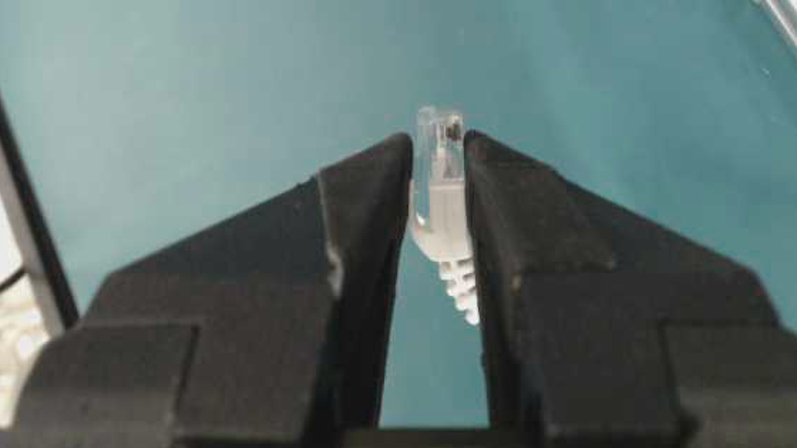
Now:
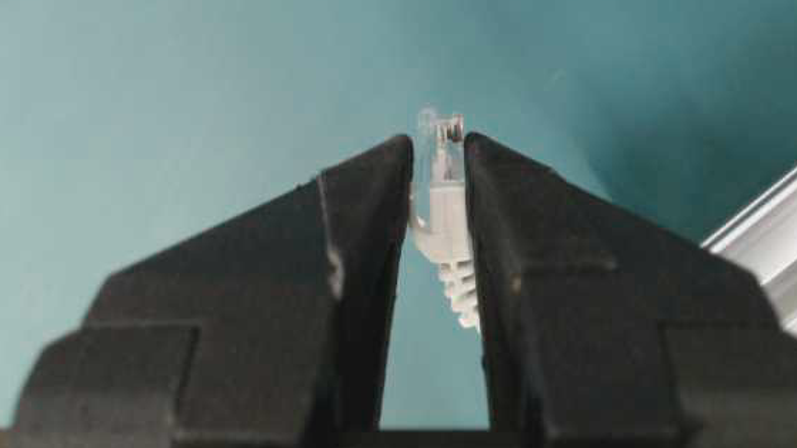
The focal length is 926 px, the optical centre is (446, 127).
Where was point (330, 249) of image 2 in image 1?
on the gripper
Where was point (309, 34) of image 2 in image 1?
out of view
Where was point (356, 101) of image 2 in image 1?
out of view
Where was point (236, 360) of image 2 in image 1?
on the gripper
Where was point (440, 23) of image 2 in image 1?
out of view
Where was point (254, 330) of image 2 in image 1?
on the gripper
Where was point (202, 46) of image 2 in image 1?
out of view
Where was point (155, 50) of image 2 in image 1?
out of view
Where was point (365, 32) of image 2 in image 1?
out of view
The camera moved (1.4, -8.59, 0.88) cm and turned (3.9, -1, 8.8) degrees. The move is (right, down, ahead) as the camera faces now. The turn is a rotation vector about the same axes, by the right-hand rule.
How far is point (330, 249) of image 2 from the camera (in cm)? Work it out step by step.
Match in image 1: it moves with the camera, so can't triangulate
Depth by eye: about 9.2 cm
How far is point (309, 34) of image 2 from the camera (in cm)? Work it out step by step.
Match in image 1: out of view, so can't triangulate
Depth by eye: about 22.5 cm
